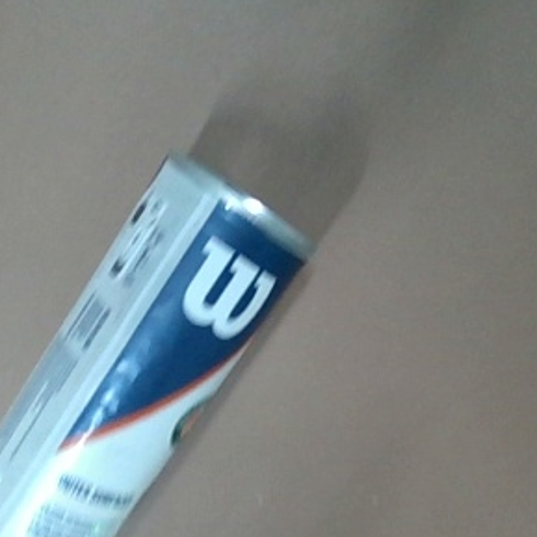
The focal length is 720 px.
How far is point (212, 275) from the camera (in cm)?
28.1
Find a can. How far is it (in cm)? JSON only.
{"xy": [199, 262], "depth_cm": 27.9}
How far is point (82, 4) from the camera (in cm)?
32.4
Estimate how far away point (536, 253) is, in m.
0.342
